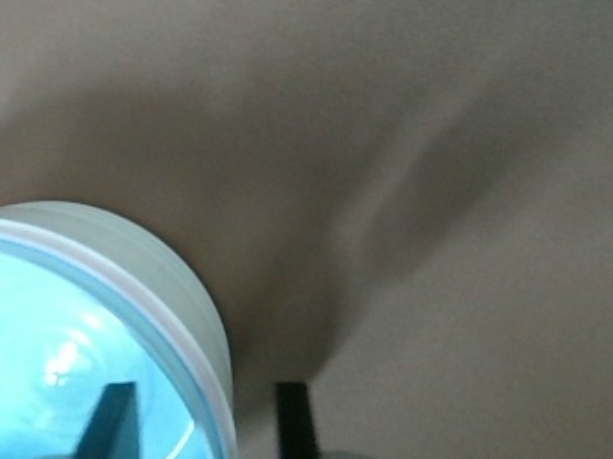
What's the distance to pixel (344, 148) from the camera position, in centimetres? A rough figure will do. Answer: around 19 centimetres
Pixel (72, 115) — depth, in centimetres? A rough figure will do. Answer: around 20 centimetres
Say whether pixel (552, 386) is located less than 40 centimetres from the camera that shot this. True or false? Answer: true
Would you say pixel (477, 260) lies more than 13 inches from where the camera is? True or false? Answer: false
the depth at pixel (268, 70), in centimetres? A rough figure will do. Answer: around 19 centimetres
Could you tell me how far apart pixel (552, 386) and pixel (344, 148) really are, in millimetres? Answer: around 89 millimetres
